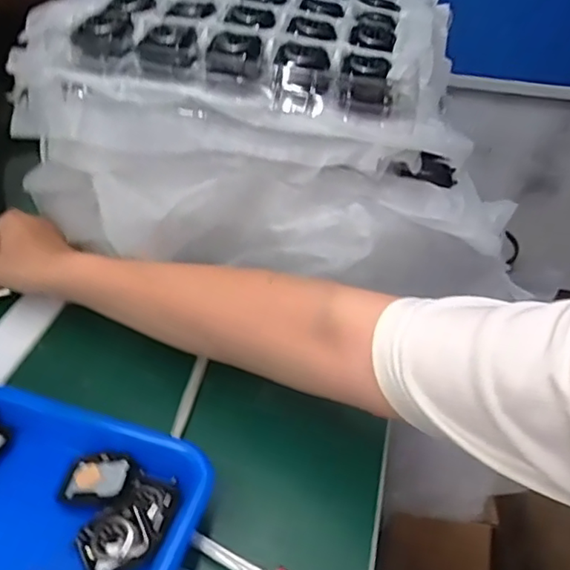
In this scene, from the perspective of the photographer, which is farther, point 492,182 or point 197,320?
point 492,182

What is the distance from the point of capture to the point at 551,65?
968 mm

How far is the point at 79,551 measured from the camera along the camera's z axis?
314 mm

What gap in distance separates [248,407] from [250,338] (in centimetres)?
5.3

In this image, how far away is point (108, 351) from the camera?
456 millimetres

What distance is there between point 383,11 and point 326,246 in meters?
0.208

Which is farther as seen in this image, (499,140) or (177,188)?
(499,140)

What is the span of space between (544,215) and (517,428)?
1063mm

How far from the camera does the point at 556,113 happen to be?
106.7 cm

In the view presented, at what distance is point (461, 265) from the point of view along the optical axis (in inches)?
17.73

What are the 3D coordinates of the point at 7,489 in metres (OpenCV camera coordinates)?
(-0.170, 0.125, 0.345)

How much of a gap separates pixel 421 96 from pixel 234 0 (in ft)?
0.574

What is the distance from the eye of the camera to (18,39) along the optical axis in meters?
0.440

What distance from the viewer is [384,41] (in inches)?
17.48

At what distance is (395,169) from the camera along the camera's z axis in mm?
443

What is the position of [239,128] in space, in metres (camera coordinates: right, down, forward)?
(-0.032, -0.108, 0.419)

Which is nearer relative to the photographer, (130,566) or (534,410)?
(534,410)

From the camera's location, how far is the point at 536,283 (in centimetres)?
133.7

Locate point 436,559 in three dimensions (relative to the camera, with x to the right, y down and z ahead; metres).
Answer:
(0.213, 0.388, 0.812)

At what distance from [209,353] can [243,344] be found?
32mm

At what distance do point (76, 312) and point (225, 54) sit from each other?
0.746 feet

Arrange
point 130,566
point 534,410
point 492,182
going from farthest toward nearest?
point 492,182 → point 130,566 → point 534,410

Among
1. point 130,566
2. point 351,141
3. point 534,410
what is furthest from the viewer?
point 351,141
